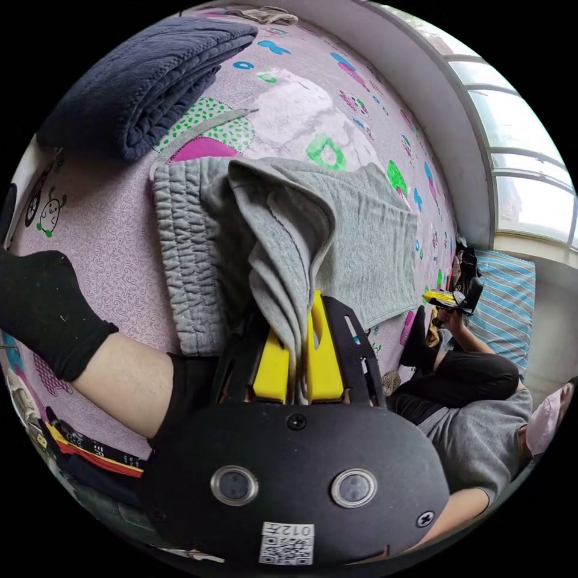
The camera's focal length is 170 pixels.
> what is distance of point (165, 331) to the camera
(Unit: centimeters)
Approximately 14.7 centimeters.
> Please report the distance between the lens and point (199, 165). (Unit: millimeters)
Approximately 111 millimeters.
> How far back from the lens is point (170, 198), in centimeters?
Approximately 10.6 centimeters.
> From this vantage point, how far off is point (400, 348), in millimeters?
Approximately 474 millimeters.
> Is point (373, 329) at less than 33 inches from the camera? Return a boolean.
True
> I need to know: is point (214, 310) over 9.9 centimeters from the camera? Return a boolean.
True
